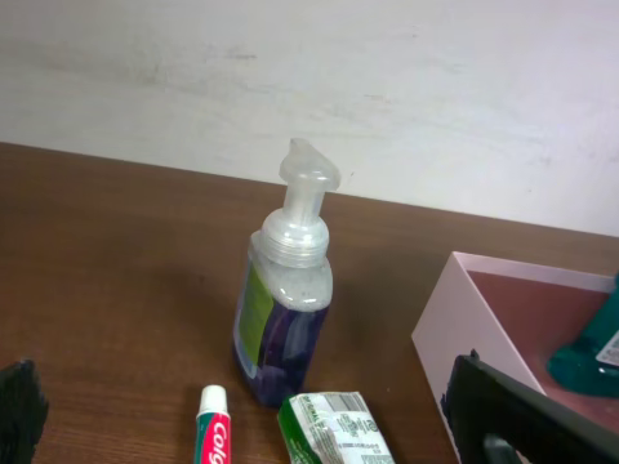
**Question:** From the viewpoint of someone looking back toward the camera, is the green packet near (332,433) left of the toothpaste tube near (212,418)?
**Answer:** yes

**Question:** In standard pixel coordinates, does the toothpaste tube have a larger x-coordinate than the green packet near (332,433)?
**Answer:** no

